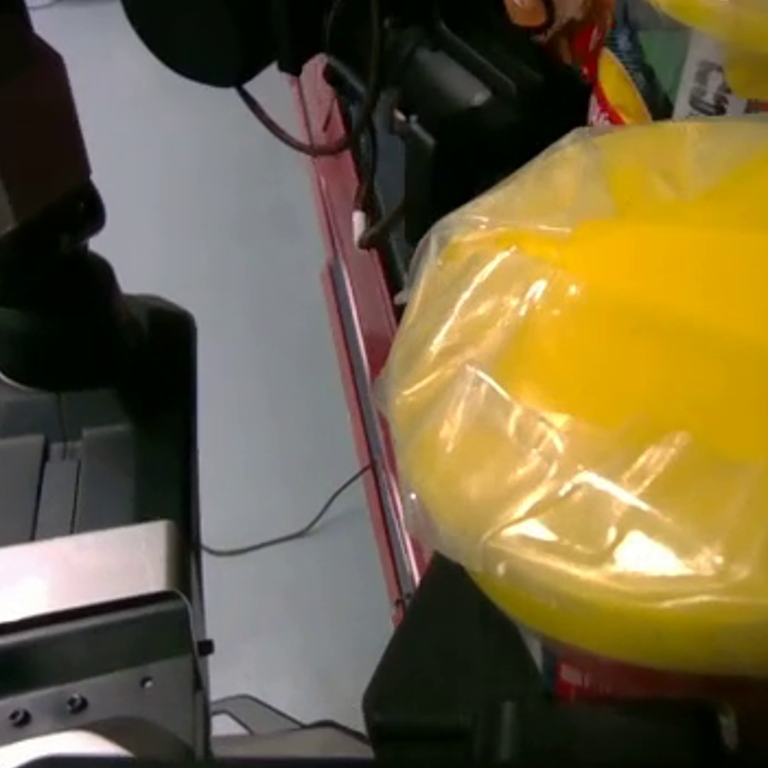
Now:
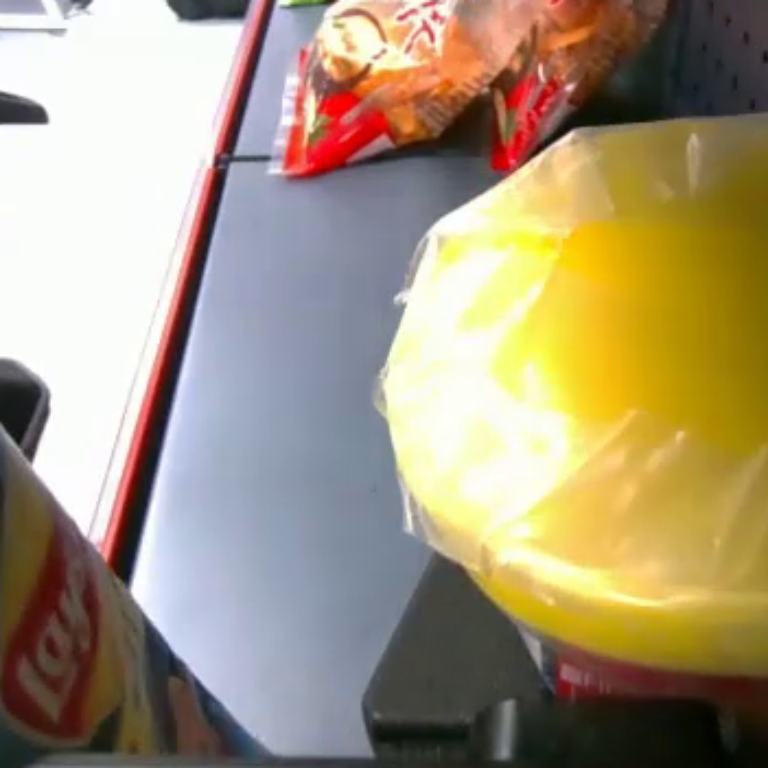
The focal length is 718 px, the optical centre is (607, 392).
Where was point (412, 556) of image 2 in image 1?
hidden
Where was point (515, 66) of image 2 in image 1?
[585, 12]
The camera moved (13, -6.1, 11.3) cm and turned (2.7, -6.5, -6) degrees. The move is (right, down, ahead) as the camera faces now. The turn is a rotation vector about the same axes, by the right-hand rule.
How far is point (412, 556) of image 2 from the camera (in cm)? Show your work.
Same point in image 1: hidden, so can't triangulate
Depth: about 26.9 cm
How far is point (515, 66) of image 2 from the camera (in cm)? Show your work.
Same point in image 1: (585, 12)
Lens distortion: small
Corrected for the turn = (585, 12) rotated by (-2.7, 6.5, 6) degrees = (704, 56)
Parallax in x = 704 - 515 = 189 px
Pixels from centre = 704 - 607 = 97 px
Depth = (focal length * move right - pixels from centre * move ahead) / parallax = (718 * 13 - 97 * 11.3) / 189 = (9334 - 1096.1) / 189 = 8237.9 / 189 = 43.6 cm
